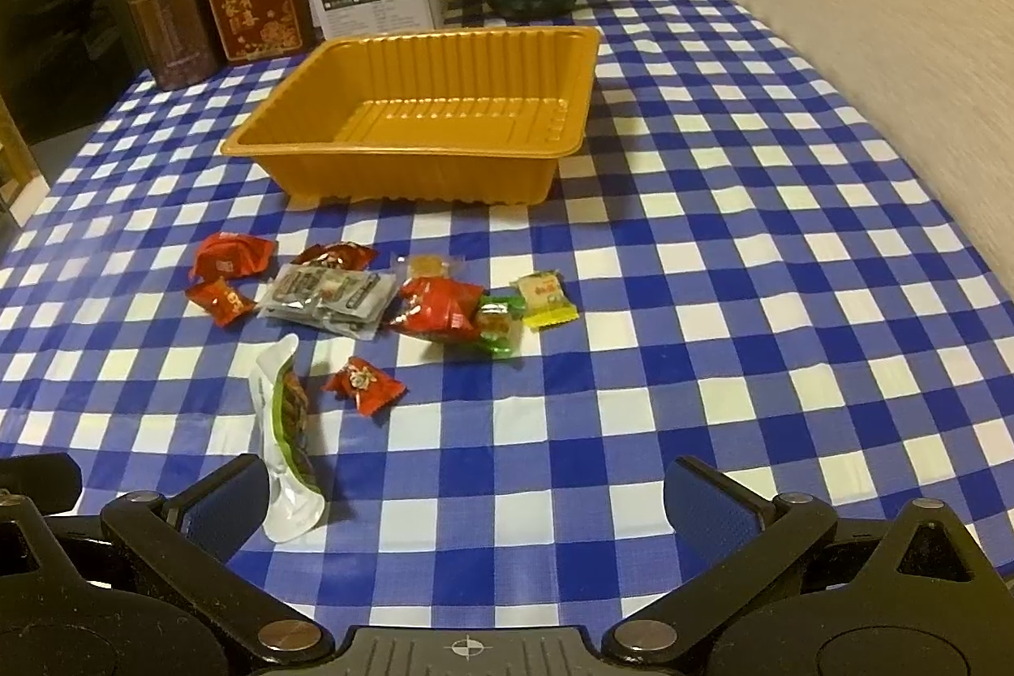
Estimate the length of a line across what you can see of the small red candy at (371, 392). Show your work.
True span ≈ 3.6 cm
Edge pixels: (338, 370), (391, 405)
Apparent span = √((391 - 338)² + (405 - 370)²) = 64 px
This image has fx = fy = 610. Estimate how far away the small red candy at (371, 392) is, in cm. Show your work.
Depth = focal length × true span / apparent span = 610 × 3.6 / 64 = 34.3 cm
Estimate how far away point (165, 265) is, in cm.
45.2
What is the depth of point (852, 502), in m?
0.245
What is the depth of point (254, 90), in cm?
65.9
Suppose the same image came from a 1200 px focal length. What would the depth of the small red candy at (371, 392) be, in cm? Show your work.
Depth = focal length × true span / apparent span = 1200 × 3.6 / 64 = 67.5 cm
